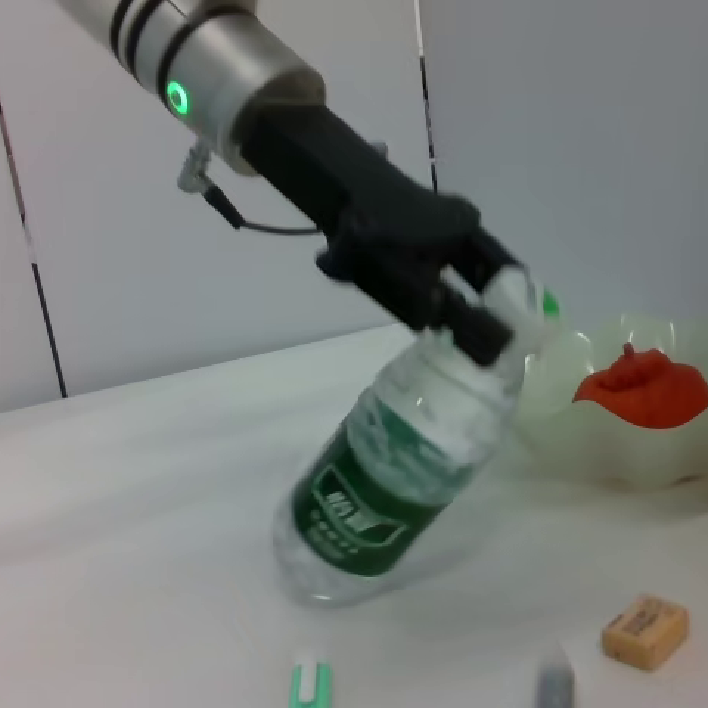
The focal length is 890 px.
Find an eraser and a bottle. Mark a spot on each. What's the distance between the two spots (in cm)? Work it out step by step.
Eraser: pixel (645, 630), depth ≈ 35.1 cm
Bottle: pixel (393, 478), depth ≈ 36.4 cm
Gap across the image ≈ 11.4 cm
Depth gap = 36.4 - 35.1 = 1.3 cm
Total distance = √(gap across the image² + depth gap²) = √(11.4² + 1.3²) = 11.5 cm
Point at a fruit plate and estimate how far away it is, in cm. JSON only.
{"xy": [627, 450], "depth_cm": 47.1}
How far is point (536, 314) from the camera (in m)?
0.350
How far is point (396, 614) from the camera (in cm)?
40.4
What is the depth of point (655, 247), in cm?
69.3
